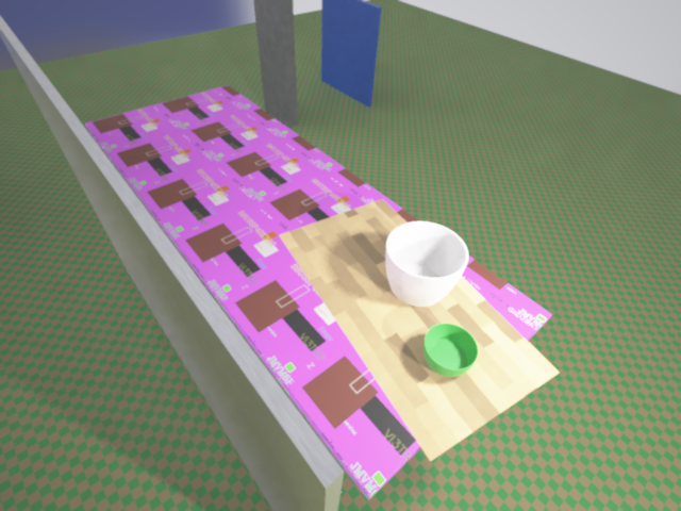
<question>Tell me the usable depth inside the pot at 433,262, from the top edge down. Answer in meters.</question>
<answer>0.13</answer>
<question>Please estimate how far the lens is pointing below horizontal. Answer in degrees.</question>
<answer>46</answer>
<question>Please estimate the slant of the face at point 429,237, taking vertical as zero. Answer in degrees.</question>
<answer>7</answer>
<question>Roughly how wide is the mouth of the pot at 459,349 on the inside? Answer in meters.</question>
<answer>0.11</answer>
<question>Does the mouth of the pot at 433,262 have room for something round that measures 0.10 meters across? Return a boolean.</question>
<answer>true</answer>
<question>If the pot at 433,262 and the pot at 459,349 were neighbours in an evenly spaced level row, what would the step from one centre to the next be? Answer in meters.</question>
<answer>0.21</answer>
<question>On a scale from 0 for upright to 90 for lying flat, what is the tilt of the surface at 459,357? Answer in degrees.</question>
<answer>89</answer>
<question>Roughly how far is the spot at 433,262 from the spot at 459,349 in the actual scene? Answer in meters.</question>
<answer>0.25</answer>
